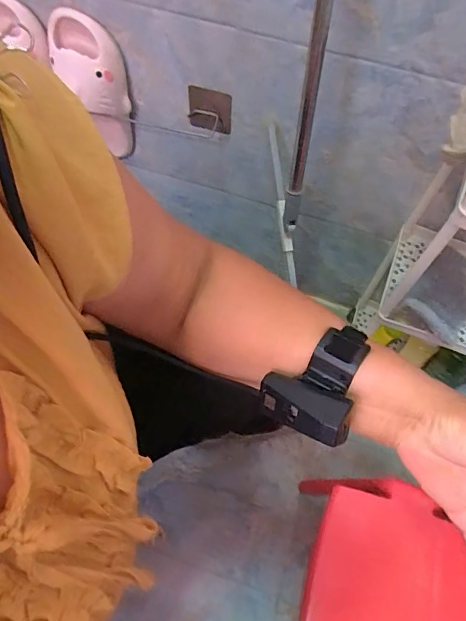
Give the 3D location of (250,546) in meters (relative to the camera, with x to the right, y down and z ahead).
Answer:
(0.032, 0.416, 0.766)

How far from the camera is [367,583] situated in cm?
54.3

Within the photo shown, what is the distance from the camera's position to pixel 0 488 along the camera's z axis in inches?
9.39

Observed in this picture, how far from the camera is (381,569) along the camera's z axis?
54.7 cm

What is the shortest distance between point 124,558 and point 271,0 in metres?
0.625

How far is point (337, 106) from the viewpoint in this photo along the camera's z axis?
0.636m

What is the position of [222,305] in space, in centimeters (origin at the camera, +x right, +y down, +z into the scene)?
(-0.8, -0.4, 35.5)

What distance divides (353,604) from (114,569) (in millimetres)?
392

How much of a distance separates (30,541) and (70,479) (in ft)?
0.171

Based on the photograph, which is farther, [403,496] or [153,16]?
[153,16]

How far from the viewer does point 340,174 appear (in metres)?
0.719

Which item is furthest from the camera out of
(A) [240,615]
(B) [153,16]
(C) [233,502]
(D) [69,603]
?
(C) [233,502]

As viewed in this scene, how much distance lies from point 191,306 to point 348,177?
0.470m

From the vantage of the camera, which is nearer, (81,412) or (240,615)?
(81,412)

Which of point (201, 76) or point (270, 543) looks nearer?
point (201, 76)

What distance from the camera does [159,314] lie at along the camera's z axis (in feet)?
1.223

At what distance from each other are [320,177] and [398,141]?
0.145 m

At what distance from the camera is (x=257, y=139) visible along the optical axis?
73.6 centimetres

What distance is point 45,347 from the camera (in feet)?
0.736

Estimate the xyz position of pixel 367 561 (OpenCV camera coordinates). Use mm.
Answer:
(173, 321, 552)

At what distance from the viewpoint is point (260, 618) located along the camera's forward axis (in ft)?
2.326

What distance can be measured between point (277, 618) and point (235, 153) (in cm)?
79.2

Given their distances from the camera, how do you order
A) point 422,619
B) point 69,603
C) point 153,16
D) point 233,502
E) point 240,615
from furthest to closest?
point 233,502, point 240,615, point 153,16, point 422,619, point 69,603
